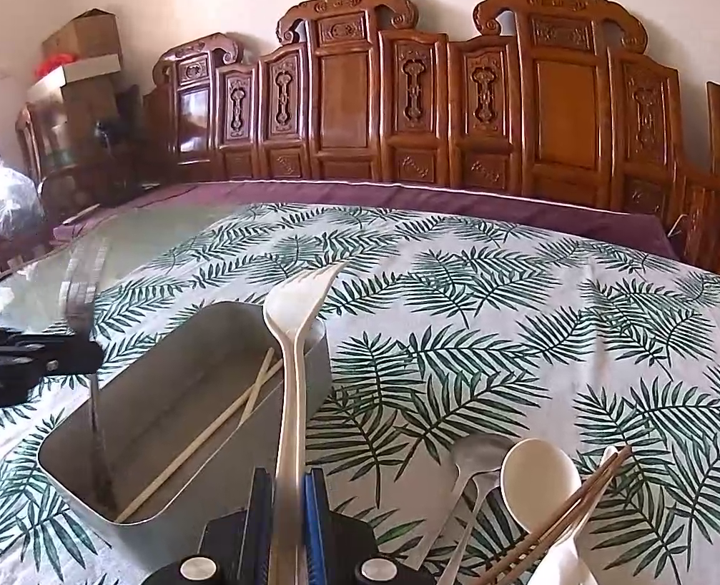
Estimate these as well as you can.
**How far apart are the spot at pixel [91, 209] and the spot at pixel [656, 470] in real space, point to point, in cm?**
188.8 centimetres.

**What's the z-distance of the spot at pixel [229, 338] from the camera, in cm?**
36.5 centimetres.

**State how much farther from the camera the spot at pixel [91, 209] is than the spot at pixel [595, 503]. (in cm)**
132.8 centimetres.

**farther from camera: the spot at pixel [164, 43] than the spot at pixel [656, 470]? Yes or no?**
Yes.

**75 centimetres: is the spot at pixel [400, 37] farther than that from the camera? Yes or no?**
Yes.

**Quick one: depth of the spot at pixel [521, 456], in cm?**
23.4 centimetres.

